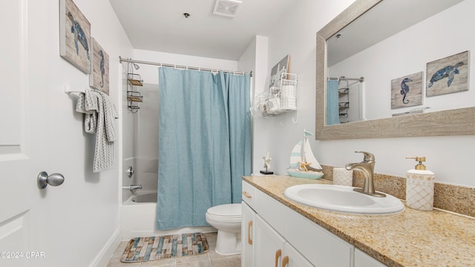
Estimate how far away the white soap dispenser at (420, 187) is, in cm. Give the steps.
Edges: (421, 156), (419, 210)
Actual size ≈ 20.2 cm
Size in the image = √((421 − 419)² + (210 − 156)²) = 54 px
Focal length ≈ 210 px
Depth = focal length × actual size / size in the image = 210 × 20.2 / 54 = 78.6 cm
